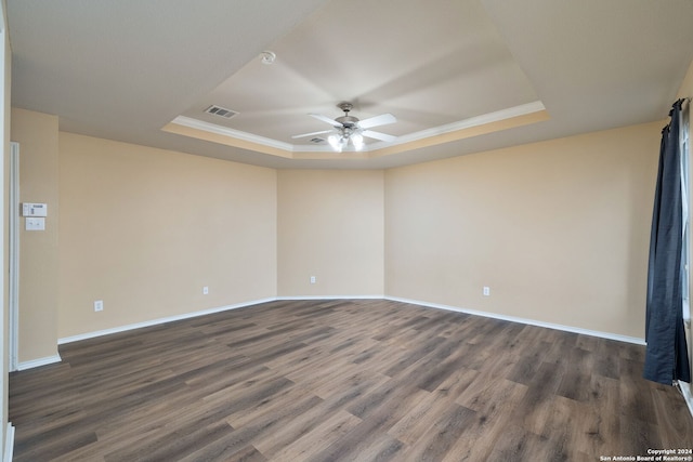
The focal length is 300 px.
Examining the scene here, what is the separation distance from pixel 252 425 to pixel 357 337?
181 centimetres

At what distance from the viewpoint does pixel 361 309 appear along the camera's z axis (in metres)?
4.91

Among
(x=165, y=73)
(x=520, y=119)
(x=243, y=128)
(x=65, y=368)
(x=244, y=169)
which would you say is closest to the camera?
(x=165, y=73)

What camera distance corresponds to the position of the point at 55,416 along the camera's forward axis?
7.00ft

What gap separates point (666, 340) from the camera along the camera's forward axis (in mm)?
2348

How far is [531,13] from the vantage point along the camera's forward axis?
1.63m

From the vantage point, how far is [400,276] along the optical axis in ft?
18.1

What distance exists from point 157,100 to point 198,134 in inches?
45.0

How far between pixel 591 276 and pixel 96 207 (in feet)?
20.0

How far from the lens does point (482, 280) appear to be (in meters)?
4.55

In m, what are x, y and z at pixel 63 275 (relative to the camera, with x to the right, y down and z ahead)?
(-3.25, 0.51, 3.48)

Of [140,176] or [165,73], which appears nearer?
[165,73]

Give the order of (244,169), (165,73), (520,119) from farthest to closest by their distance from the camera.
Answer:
(244,169) → (520,119) → (165,73)

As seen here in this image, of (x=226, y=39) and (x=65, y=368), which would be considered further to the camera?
(x=65, y=368)

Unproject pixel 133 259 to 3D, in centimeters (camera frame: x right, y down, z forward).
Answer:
(-281, 37, 400)

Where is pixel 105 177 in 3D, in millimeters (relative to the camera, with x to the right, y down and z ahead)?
(-3012, -663, 3785)

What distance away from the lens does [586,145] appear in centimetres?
367

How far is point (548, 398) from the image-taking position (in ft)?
7.64

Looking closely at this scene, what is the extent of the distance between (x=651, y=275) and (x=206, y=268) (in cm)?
540

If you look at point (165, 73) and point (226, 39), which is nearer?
point (226, 39)

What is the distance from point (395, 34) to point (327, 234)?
3.89m

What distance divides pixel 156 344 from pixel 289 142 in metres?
3.24

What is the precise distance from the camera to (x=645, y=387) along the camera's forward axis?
2.46m
